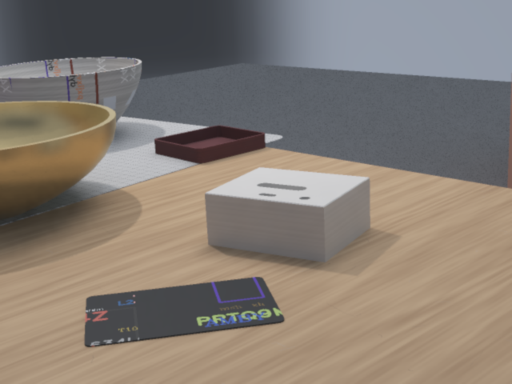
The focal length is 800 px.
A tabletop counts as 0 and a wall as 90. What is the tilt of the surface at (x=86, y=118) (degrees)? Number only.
75

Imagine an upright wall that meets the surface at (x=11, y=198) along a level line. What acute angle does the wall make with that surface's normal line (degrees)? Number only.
40

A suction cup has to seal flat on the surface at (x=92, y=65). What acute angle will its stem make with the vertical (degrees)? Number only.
81

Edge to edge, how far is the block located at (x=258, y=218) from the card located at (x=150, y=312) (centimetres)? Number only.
3

